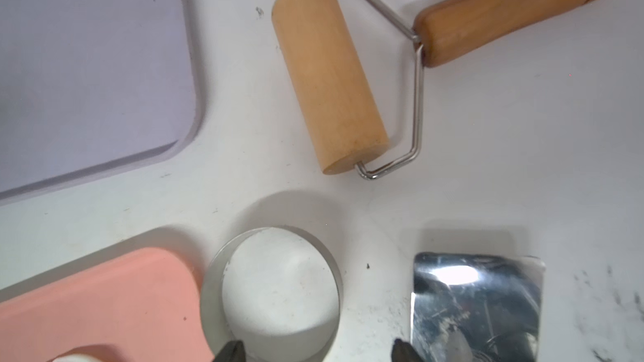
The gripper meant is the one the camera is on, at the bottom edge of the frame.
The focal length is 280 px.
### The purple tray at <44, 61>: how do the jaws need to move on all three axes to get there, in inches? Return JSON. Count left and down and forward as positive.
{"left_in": 8.5, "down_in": -3.2, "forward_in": 7.0}

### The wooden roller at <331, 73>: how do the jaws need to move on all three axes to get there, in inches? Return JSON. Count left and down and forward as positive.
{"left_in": -0.3, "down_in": -3.1, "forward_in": 3.6}

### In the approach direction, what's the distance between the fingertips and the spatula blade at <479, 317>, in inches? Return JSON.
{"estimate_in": 1.8}

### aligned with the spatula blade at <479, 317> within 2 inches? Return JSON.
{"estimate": false}

